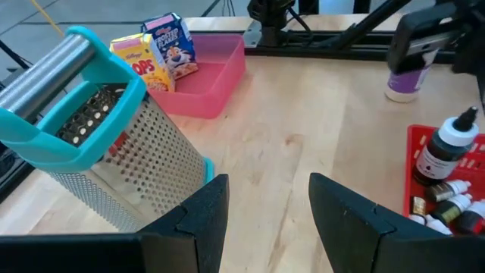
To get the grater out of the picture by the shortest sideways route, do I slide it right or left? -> Left.
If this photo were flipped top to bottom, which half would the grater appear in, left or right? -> Left.
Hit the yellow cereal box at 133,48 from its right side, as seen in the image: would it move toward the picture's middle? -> No.
